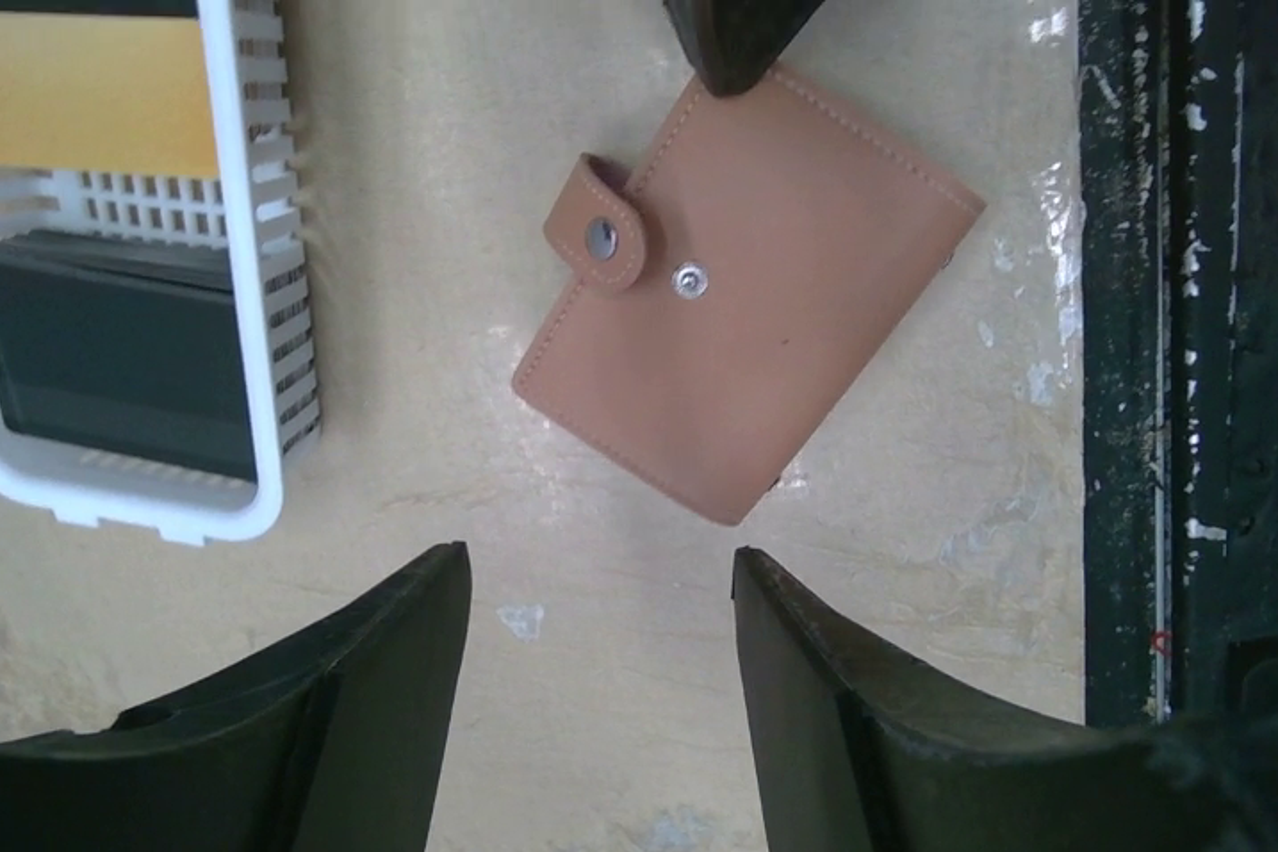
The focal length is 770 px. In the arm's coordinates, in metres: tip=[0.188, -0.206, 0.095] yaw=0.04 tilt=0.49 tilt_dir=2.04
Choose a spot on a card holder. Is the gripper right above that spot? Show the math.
Card holder: pixel (756, 253)
Spot straight below the gripper: (663, 426)
Offset right in the image ~ 0.022 m
Offset up in the image ~ 0.048 m
Image right, in the arm's axes = (cos(yaw), sin(yaw)) = (cos(0.04), sin(0.04)) = (0.999, 0.040)
Image up, in the arm's axes = (-sin(yaw), cos(yaw)) = (-0.040, 0.999)
Move = offset right * image right + offset up * image up = 0.022 * (0.999, 0.040) + 0.048 * (-0.040, 0.999) = (0.020, 0.049) m
Target = tip + move = (0.188, -0.206) + (0.020, 0.049) = (0.208, -0.157) m
Length of the move = sqrt(0.020**2 + 0.049**2) = 0.053 m
Lined up (within 0.02 m)? 0.053 >= 0.02, so no
